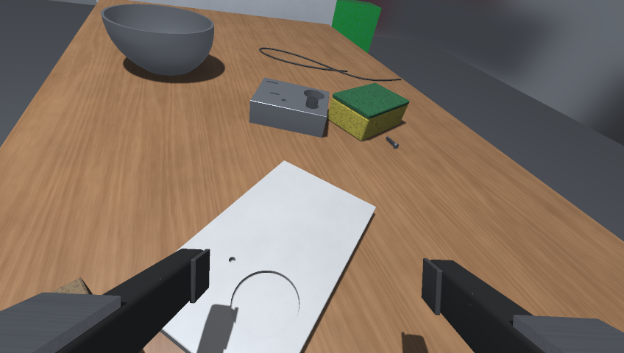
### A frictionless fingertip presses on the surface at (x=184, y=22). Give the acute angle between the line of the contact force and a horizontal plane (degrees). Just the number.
9

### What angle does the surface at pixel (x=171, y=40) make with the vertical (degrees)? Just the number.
3

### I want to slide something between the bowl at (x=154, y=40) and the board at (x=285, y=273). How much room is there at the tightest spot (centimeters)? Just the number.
22.7

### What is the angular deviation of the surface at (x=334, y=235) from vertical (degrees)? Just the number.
90

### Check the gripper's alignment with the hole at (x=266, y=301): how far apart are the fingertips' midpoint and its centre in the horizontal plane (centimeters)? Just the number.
2.4

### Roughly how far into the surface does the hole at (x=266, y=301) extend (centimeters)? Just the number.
0.3

